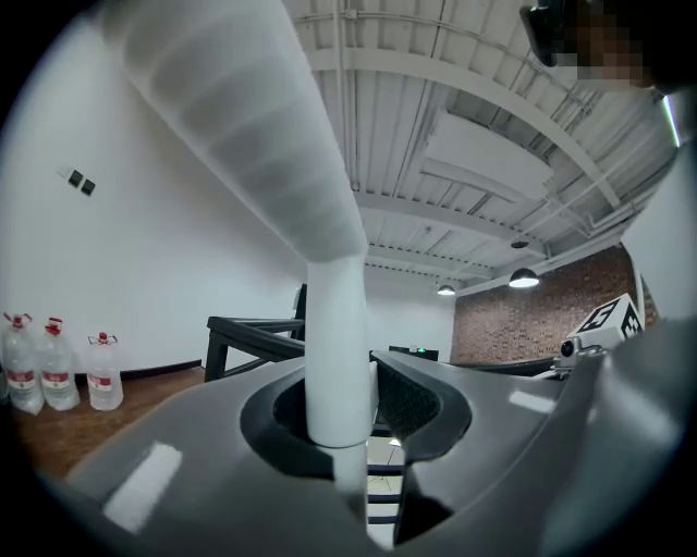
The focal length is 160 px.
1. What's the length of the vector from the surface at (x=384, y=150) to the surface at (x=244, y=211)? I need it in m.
2.05 m
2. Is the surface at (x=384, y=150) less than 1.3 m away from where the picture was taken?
Nope
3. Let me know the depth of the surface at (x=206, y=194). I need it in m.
1.35 m
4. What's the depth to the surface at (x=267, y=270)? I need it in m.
2.98 m
